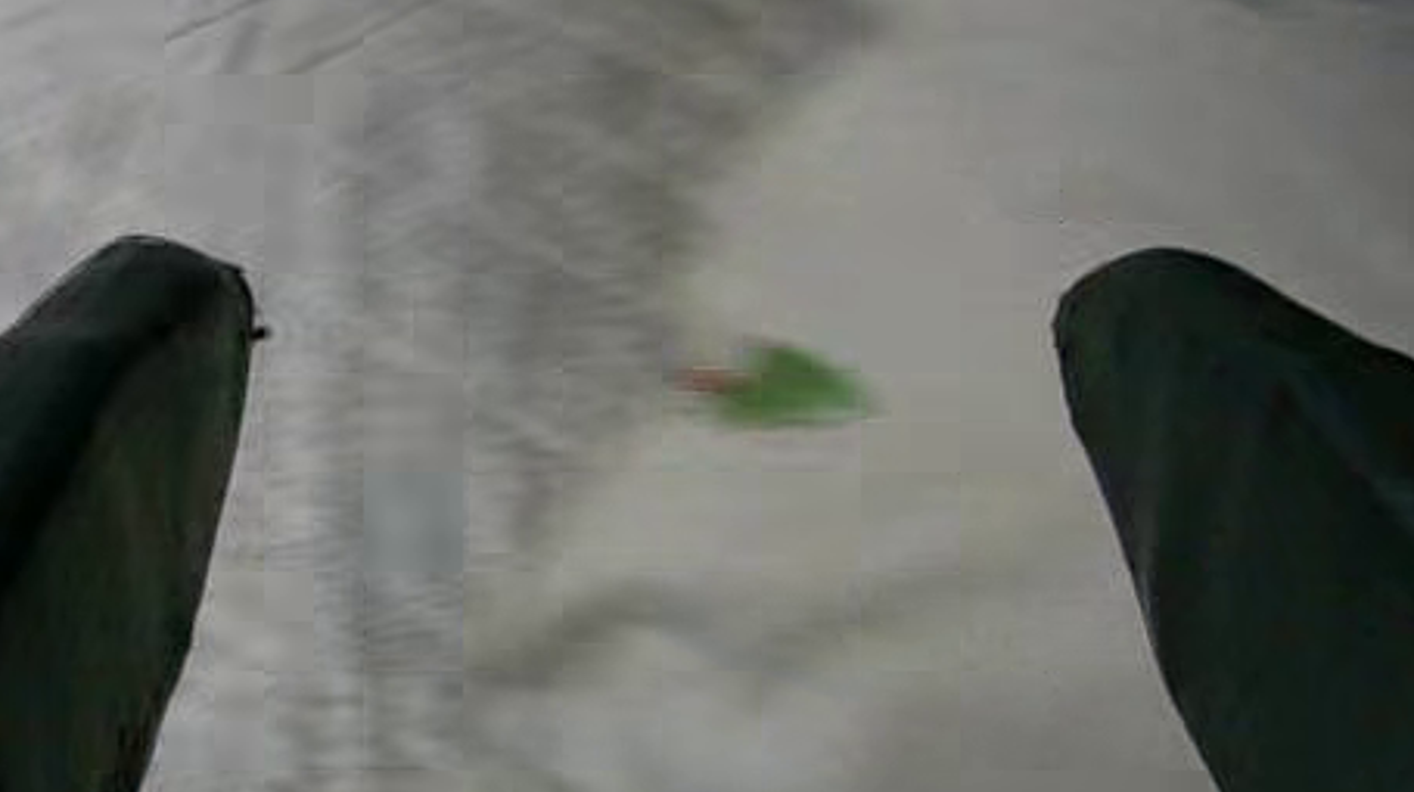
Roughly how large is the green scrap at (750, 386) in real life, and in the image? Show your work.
True span ≈ 5.5 cm
Endpoints: (691, 386), (859, 386)
Span in the image = 859 - 691 = 168 px
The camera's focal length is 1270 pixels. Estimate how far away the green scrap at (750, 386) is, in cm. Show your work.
Distance = focal length × true span / span in the image = 1270 × 5.5 / 168 = 41.6 cm
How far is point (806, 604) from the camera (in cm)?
35.8
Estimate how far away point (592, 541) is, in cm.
39.5
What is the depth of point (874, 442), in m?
0.38
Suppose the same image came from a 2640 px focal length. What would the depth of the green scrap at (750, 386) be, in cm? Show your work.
Distance = focal length × true span / span in the image = 2640 × 5.5 / 168 = 86.4 cm
